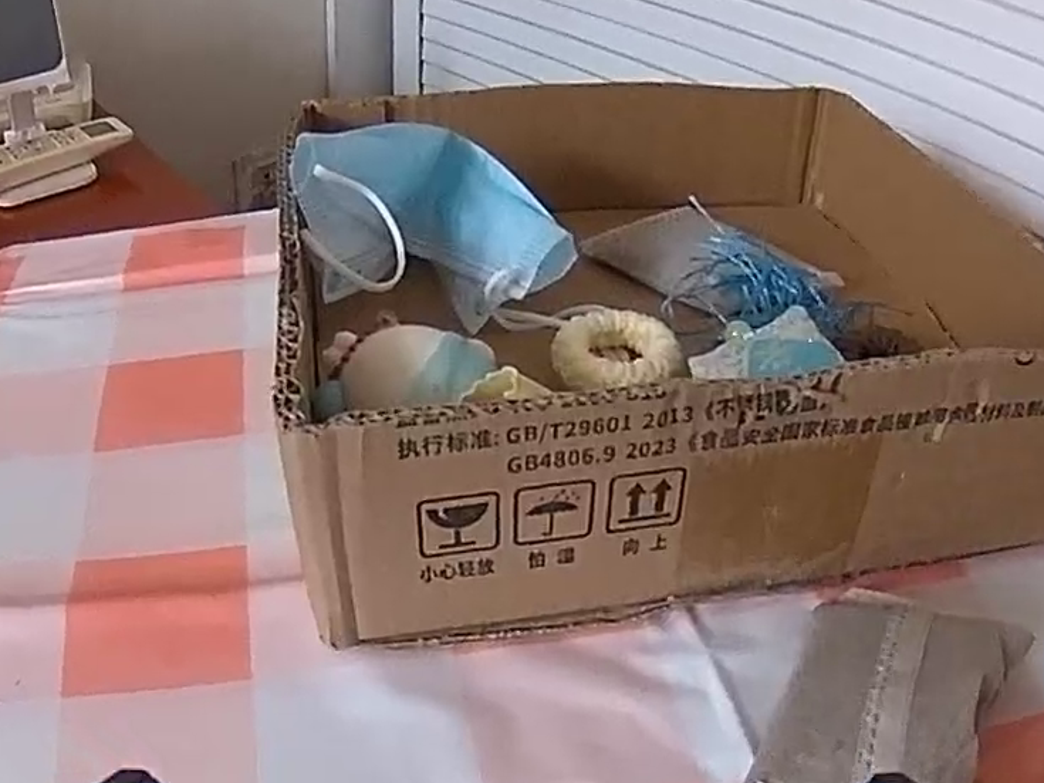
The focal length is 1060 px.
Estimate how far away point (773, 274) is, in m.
0.392
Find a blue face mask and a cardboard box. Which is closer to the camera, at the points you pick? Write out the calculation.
Blue face mask: pixel (384, 195), depth ≈ 37.3 cm
Cardboard box: pixel (581, 503), depth ≈ 27.0 cm
Comparison: 27.0 < 37.3
Closer to the camera: cardboard box
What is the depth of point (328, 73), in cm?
103.6
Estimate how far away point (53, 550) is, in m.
0.319
